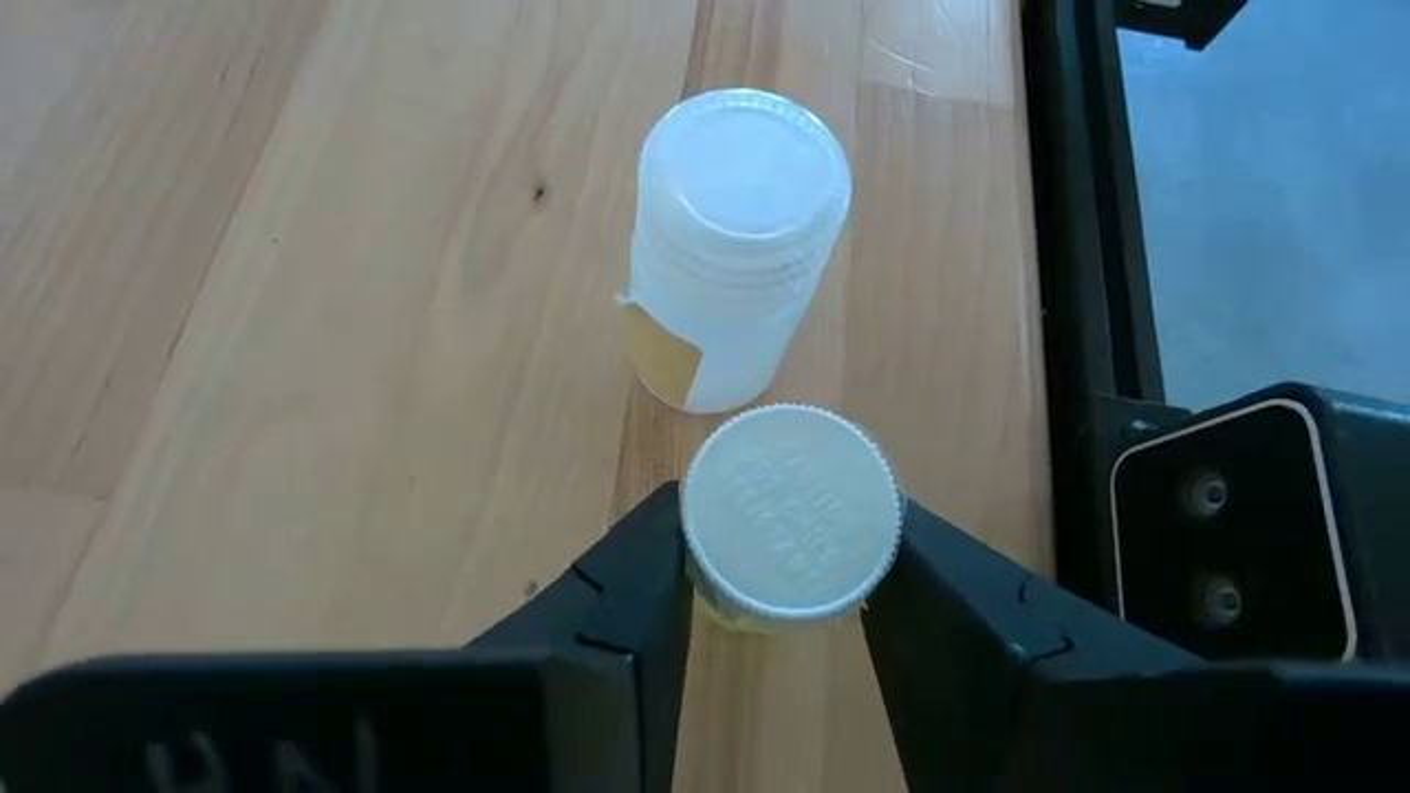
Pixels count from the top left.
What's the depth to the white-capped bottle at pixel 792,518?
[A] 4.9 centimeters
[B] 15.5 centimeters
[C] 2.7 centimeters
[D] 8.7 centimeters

D

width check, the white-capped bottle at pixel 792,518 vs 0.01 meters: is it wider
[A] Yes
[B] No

A

